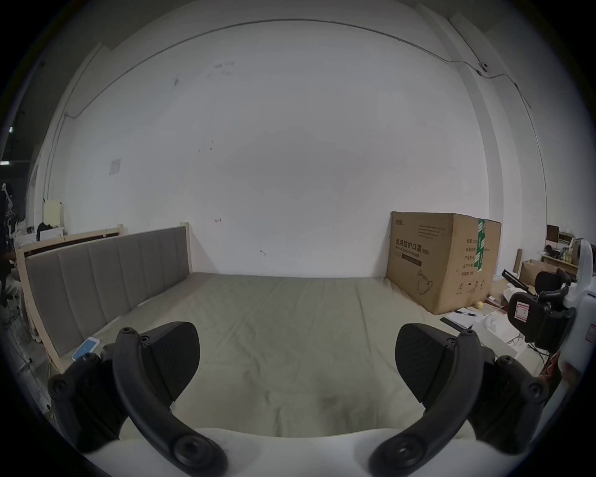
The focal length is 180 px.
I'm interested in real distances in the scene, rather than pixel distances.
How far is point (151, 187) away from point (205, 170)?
565mm

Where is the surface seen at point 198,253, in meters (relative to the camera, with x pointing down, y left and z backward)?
(0.111, 0.757, -1.204)

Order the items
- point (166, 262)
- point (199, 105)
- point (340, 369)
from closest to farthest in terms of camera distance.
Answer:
point (340, 369) → point (166, 262) → point (199, 105)

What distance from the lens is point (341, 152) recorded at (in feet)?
3.667

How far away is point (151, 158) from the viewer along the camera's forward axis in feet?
3.531

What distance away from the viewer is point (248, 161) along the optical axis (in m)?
1.119

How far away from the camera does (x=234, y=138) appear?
1.089 metres

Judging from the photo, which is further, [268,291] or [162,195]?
[162,195]

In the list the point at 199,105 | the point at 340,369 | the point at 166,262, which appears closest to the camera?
the point at 340,369

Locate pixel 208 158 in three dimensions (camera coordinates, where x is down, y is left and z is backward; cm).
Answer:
(-59.6, 66.2, -110.5)

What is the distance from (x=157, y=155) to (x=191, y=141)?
1.228ft

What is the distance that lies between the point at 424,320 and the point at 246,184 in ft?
4.259

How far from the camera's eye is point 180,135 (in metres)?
1.063

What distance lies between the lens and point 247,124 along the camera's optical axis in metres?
1.075

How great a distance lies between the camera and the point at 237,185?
1.142 metres

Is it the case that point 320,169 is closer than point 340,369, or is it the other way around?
point 340,369

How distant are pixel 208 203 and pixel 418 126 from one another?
1.829 metres

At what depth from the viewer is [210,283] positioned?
1006 mm

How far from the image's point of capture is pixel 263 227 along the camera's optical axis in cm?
118.6

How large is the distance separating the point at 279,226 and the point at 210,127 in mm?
957

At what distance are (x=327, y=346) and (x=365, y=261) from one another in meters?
0.832

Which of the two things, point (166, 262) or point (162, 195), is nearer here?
point (166, 262)

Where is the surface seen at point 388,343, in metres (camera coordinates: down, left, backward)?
(0.372, -0.321, -0.507)
